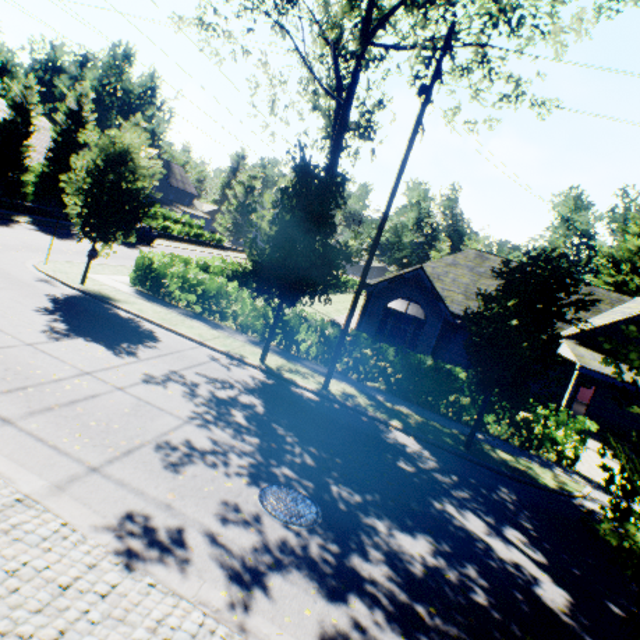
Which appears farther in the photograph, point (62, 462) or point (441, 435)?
point (441, 435)

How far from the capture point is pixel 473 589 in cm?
762

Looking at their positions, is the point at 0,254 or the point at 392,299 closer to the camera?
the point at 0,254

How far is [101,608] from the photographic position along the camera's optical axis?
4.84 metres

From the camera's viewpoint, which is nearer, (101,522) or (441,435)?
(101,522)

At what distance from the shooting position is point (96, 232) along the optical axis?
1665cm

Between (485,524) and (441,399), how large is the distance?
6906 mm

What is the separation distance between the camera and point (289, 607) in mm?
5846

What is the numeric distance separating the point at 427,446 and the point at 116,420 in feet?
28.5

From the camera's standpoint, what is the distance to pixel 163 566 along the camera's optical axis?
18.7 ft

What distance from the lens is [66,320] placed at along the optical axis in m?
13.0

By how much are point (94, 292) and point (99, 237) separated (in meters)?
2.21

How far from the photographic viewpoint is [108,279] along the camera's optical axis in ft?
64.1

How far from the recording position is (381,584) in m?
6.88

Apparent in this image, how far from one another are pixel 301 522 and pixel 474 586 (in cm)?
298

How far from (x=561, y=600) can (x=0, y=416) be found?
1005 cm

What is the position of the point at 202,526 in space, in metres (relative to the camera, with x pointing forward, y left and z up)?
(6.66, 1.72, -2.98)

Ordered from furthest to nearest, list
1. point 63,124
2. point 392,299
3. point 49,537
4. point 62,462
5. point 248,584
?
point 63,124, point 392,299, point 62,462, point 248,584, point 49,537

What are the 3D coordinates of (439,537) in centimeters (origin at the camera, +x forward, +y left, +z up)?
(875, -221, -402)

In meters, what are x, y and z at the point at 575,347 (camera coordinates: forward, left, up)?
(23.45, -12.93, -1.33)

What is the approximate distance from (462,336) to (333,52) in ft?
55.1

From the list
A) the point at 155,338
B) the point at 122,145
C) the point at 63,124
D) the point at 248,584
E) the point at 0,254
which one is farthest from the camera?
the point at 63,124

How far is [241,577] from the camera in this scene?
6.01 meters
